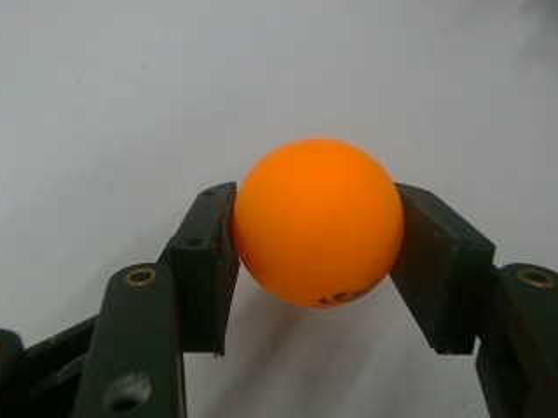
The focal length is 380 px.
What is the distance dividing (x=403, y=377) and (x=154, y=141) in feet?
0.423

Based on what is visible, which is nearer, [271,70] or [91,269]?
[91,269]

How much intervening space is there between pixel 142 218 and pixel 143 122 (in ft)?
0.155

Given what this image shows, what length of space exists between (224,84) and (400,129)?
8.4cm

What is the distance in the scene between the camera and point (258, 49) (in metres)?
0.190

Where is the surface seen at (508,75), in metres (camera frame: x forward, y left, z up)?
(0.192, -0.116, 0.068)

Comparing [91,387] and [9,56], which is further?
[9,56]

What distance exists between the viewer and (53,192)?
0.473ft

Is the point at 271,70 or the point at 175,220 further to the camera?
the point at 271,70

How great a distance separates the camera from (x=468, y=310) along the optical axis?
0.236 feet

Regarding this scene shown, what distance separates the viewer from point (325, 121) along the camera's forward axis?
0.169 meters

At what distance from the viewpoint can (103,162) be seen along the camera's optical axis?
0.152 metres

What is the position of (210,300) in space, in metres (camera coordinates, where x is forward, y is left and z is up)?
(0.072, 0.013, -0.017)

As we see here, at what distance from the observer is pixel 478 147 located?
6.60 inches

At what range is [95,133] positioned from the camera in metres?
0.159

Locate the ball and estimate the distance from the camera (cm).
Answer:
(318, 223), 7.0 cm

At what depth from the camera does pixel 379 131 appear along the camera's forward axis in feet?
0.553

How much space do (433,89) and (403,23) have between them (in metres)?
0.051
